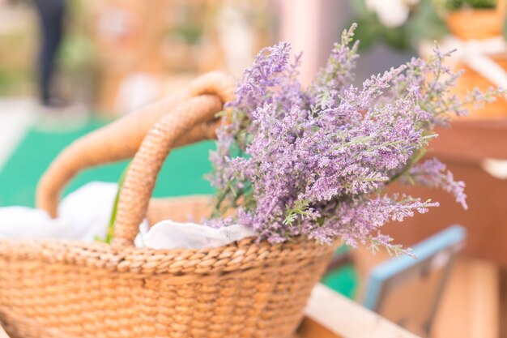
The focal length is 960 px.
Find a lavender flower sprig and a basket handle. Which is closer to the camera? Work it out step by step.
Lavender flower sprig: pixel (330, 147), depth ≈ 89.0 cm
Basket handle: pixel (128, 137), depth ≈ 107.4 cm
Compare the depths: 89.0 < 107.4
Closer to the camera: lavender flower sprig
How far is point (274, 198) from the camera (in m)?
0.916
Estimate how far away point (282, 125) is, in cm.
89.5
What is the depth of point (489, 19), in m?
1.552
